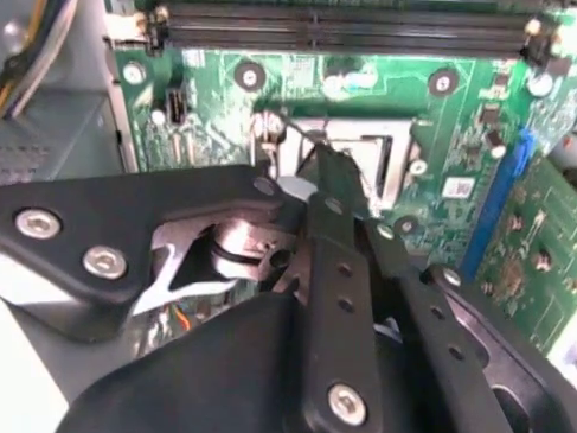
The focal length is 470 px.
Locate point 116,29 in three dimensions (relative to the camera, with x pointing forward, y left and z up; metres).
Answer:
(0.150, 0.056, 0.061)

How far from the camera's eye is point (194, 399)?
0.06 meters

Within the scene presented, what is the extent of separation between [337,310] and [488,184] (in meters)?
0.17

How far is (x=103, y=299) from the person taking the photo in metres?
0.07

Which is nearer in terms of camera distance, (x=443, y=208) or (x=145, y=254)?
(x=145, y=254)

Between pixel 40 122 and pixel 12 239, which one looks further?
pixel 40 122

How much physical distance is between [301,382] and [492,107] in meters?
0.17

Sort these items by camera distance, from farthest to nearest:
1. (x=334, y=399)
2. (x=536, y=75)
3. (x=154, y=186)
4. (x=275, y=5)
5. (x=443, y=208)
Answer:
(x=443, y=208) → (x=536, y=75) → (x=275, y=5) → (x=154, y=186) → (x=334, y=399)

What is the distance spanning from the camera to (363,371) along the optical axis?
0.07 metres

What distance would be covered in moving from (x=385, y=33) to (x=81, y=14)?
114 millimetres

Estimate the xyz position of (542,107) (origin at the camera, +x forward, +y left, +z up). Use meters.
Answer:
(0.191, -0.106, 0.045)

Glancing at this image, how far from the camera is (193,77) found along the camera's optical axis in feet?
0.60

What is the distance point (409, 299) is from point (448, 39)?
112mm

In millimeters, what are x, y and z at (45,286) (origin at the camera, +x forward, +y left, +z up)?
(65, 33, -10)

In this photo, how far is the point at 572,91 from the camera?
0.19 metres

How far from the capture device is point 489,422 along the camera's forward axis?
0.07 metres

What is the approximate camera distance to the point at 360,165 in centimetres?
20.2

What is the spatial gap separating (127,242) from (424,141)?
15.7 cm

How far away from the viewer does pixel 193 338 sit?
0.07 metres

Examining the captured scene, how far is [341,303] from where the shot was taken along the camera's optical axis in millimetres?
83

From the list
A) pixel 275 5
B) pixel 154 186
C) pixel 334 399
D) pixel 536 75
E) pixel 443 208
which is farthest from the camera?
pixel 443 208

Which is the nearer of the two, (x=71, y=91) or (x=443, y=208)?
(x=71, y=91)

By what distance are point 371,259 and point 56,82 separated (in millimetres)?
156
